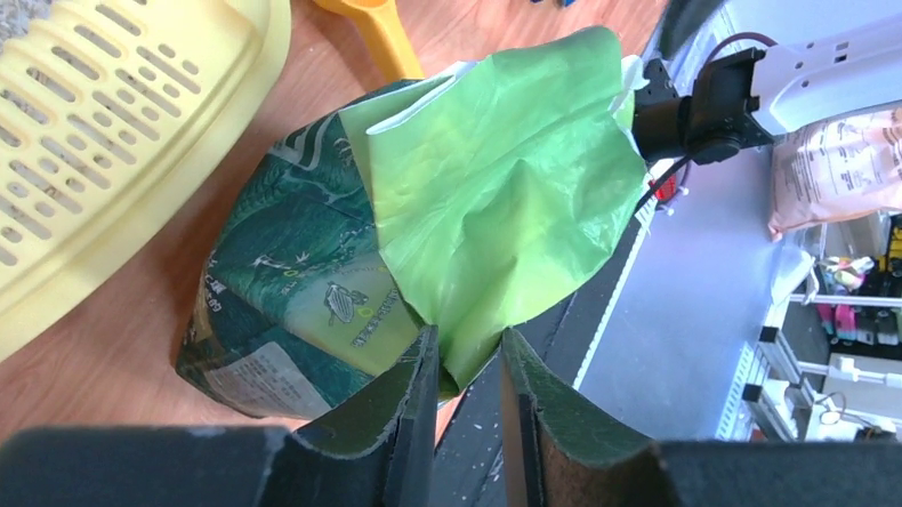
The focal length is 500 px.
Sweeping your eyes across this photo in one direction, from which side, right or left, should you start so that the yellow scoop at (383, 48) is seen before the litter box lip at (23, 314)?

Right.

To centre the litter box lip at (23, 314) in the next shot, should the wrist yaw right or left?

Left.

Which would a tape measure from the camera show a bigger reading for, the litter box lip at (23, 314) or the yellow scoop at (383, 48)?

The yellow scoop.

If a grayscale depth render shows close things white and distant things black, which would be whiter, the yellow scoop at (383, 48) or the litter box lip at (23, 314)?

The litter box lip.

